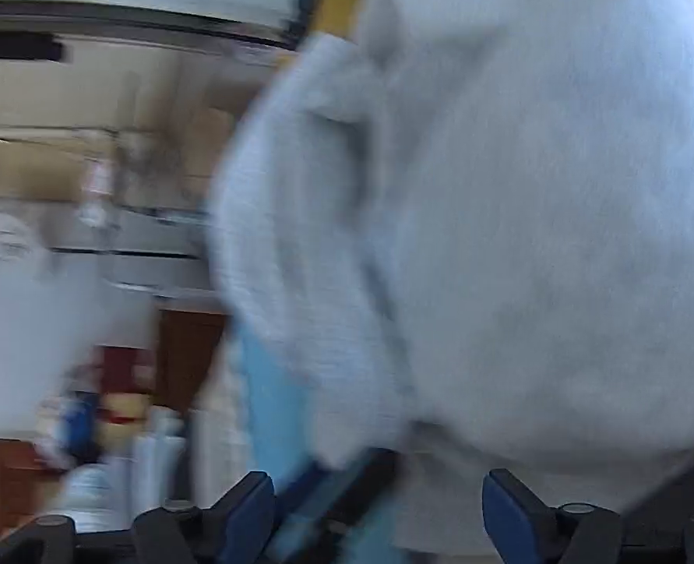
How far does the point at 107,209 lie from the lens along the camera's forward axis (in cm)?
153.9

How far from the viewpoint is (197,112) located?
1795 mm

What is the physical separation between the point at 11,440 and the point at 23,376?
25.5cm

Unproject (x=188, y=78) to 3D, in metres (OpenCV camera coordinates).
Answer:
(-0.568, -0.739, 1.942)

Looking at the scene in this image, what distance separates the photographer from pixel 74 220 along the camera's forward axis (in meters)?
2.247

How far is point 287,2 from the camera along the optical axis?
1.707m

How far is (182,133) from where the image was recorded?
1.761 metres

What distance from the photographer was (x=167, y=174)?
214.3 cm

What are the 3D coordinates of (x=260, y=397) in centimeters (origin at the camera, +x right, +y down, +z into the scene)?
(-10.3, 13.5, 67.0)

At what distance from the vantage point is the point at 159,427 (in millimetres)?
833

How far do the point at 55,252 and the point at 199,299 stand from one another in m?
0.833

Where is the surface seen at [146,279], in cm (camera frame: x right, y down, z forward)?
(-78.4, -2.4, 218.7)

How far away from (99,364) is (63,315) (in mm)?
357

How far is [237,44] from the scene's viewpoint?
6.059ft

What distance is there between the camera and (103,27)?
166.5cm

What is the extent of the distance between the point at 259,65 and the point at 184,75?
269 mm

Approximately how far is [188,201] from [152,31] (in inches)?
24.01

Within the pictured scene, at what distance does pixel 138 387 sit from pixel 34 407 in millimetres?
405
